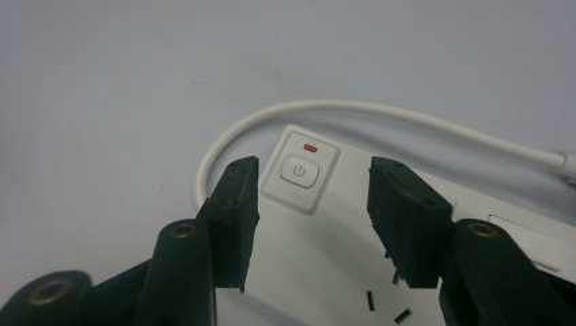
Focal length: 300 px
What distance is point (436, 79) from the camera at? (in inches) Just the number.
7.5
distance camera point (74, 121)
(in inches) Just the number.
8.2
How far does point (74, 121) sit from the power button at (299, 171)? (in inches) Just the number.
6.8
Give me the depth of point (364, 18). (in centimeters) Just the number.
21.6
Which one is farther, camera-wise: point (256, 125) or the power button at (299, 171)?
point (256, 125)
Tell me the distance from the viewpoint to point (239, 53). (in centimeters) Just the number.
21.6
